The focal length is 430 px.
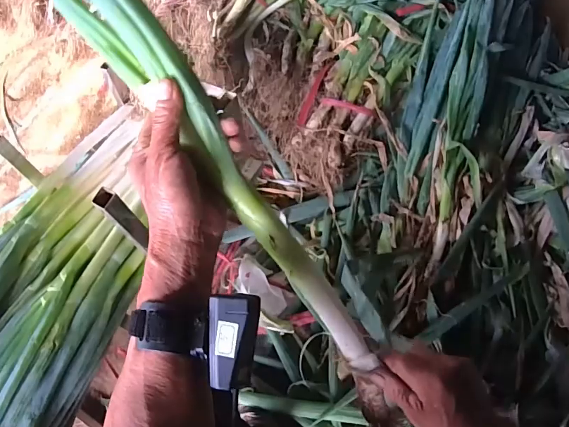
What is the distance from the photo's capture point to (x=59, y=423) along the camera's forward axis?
1.743 feet

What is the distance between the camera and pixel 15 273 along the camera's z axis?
61.7 cm

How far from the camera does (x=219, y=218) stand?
347 millimetres

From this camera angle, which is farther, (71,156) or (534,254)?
(534,254)

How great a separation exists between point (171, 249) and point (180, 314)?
0.048 m

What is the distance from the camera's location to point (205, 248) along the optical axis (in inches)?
13.07

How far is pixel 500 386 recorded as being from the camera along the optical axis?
717mm

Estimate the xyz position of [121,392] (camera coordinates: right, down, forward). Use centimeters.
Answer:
(-12.4, 13.0, 28.7)

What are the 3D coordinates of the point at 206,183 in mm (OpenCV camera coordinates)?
(-63, -25, 349)

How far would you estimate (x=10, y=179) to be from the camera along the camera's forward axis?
111.4 cm

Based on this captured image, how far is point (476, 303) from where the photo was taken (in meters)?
0.755

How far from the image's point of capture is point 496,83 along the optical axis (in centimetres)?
86.0

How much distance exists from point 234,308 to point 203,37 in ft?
2.879

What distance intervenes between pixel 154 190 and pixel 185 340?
0.374ft

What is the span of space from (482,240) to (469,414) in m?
0.549

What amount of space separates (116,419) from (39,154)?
112.5 cm

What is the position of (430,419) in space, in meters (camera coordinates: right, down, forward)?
(0.132, 0.182, 0.341)

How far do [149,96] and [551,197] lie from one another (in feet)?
2.551

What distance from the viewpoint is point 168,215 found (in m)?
0.315
